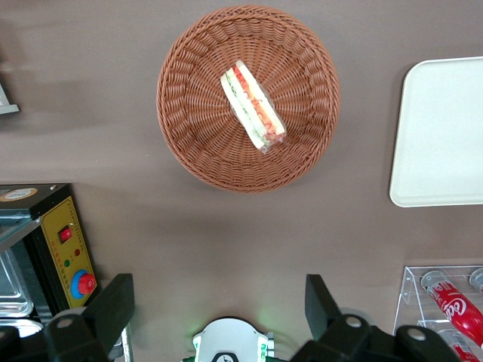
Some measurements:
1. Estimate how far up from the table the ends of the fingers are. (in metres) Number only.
0.406
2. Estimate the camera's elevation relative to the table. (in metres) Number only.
0.536
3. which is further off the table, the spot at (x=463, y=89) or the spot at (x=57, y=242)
spot at (x=57, y=242)
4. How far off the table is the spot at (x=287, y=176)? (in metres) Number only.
0.051
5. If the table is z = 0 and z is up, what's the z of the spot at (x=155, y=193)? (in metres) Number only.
0.000
